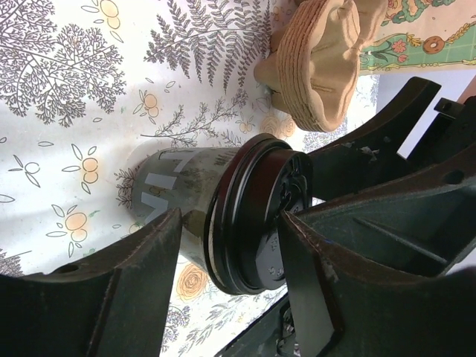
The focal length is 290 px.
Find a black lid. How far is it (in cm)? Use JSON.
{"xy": [266, 180], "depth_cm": 14.4}
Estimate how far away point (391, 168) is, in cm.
20.6
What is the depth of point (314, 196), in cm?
21.5
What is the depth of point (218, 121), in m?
0.261
